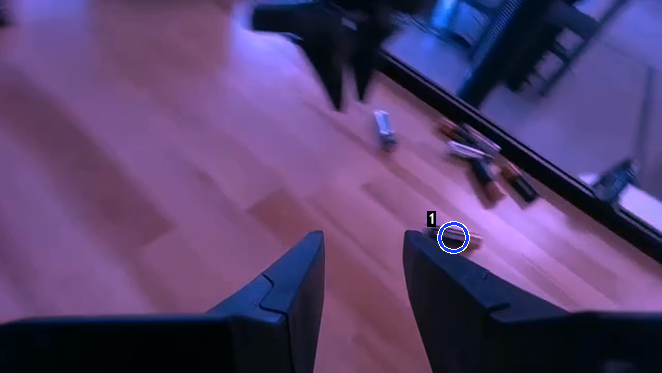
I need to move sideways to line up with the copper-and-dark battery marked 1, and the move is 8.7 centimeters right.
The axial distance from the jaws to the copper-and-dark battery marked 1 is 15.3 centimeters.
